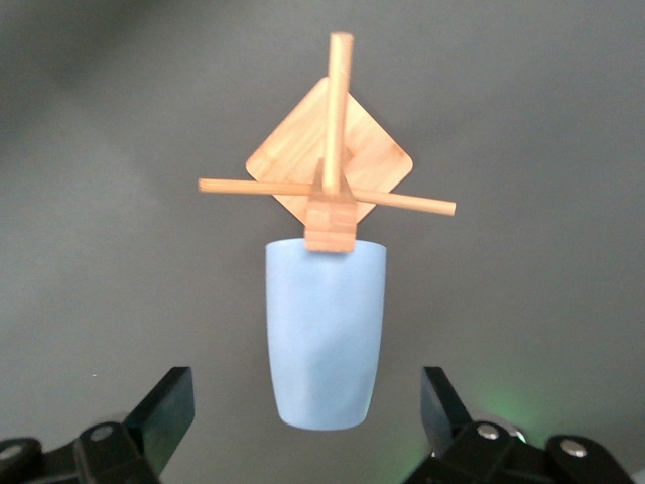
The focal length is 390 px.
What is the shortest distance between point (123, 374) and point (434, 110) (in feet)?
1.957

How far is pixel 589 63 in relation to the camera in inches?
19.10

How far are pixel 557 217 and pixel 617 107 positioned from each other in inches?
6.08

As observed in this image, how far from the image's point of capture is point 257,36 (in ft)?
1.566

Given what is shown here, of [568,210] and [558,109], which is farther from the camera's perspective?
[568,210]

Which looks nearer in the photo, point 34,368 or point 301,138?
point 301,138

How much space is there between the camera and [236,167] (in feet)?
1.701

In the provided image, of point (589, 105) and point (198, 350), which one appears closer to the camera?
point (589, 105)

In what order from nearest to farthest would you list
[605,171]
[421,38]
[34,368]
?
[421,38]
[605,171]
[34,368]

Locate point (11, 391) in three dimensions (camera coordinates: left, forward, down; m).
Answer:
(0.493, 0.607, 0.233)

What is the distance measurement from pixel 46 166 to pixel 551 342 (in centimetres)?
76.2

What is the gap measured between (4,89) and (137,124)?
17.0 centimetres

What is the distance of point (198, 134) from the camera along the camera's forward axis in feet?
1.664

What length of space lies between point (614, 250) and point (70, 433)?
2.889 feet

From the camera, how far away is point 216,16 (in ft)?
1.546

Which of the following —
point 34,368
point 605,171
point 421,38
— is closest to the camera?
point 421,38

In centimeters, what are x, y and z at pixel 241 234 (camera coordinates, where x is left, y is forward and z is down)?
(11.7, 54.2, -1.3)

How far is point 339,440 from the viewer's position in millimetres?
630

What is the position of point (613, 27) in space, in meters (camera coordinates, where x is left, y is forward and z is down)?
(-0.353, 0.475, -0.265)

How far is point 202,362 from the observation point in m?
0.594

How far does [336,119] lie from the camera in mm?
189

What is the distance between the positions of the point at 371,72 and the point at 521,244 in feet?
1.027

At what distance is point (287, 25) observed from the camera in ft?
1.555
